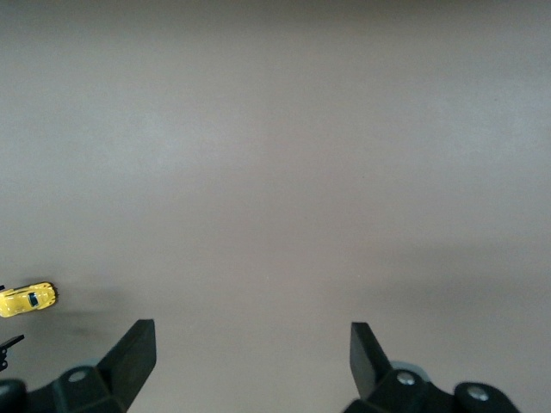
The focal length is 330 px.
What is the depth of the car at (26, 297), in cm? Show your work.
Real span ≈ 4.6 cm
Edges: (24, 286), (30, 311)
Span in the image = √((30 - 24)² + (311 - 286)²) = 26 px
Distance from the camera = focal length × real span / span in the image = 330 × 4.6 / 26 = 58.4 cm
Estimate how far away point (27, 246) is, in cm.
61.1
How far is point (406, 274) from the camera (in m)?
0.572
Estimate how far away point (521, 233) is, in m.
0.554
